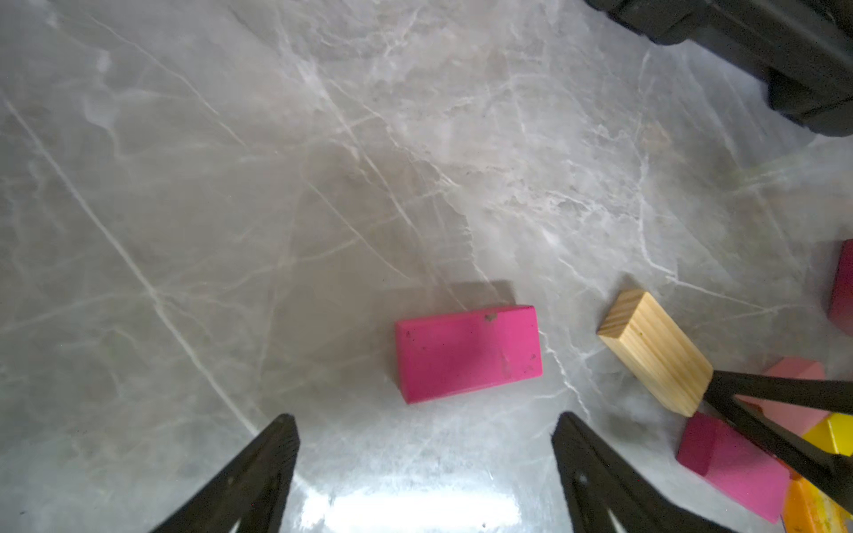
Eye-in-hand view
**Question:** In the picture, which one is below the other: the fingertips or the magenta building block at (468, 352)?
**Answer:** the fingertips

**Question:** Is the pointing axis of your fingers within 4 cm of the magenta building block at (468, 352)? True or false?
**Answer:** true

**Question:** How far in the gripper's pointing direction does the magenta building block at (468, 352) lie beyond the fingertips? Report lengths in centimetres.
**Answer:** about 3.0 cm

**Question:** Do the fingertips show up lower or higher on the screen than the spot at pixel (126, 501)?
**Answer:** higher

